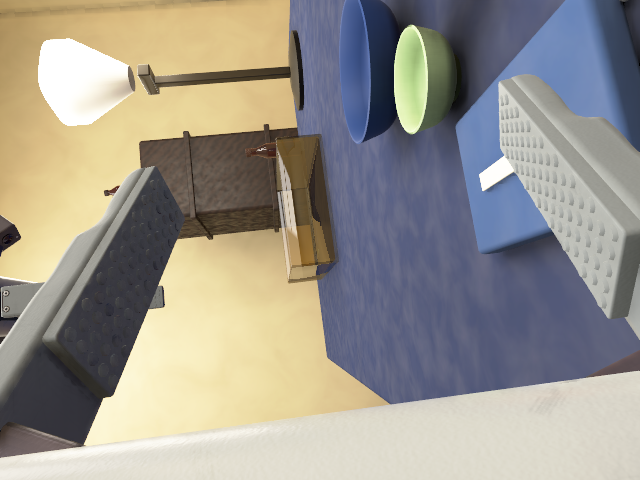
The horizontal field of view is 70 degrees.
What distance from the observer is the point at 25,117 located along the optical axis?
3.379m

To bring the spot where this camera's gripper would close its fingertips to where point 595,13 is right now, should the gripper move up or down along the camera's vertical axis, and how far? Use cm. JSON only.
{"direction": "up", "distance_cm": 7.0}

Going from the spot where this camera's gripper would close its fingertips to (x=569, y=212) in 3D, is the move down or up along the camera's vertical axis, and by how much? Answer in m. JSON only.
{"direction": "down", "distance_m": 0.020}

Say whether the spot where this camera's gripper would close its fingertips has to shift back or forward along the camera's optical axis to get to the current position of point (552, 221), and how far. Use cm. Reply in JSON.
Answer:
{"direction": "back", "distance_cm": 3.8}

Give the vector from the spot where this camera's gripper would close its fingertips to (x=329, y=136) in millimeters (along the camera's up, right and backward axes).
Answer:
(215, 20, -926)

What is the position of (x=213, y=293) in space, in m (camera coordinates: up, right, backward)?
(-0.380, -0.756, -3.271)

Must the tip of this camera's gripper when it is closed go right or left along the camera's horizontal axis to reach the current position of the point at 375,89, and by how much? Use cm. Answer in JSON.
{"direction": "right", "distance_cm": 5.2}

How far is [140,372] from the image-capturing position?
3.136m

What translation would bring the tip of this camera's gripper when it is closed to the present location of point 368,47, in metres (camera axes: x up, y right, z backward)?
(0.153, 0.043, -0.284)

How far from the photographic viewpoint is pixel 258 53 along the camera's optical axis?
3628 millimetres

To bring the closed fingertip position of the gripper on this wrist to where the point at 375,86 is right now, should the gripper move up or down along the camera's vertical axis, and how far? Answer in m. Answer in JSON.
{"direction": "up", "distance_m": 0.121}

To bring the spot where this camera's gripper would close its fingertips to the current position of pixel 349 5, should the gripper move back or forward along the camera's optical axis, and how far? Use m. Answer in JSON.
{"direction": "forward", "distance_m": 0.362}

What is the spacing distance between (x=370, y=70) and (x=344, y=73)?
15.1 centimetres

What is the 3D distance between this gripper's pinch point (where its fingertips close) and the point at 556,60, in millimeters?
147

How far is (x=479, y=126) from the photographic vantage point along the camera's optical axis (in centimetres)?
30.3

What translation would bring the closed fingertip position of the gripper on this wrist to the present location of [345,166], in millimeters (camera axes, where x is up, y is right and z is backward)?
(119, 49, -764)

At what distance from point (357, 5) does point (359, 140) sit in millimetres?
144

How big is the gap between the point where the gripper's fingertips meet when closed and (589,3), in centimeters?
14.6

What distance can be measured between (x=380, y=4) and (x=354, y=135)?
14.4 centimetres

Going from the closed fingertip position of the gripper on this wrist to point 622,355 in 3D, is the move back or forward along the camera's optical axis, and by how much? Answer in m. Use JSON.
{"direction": "forward", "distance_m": 0.079}
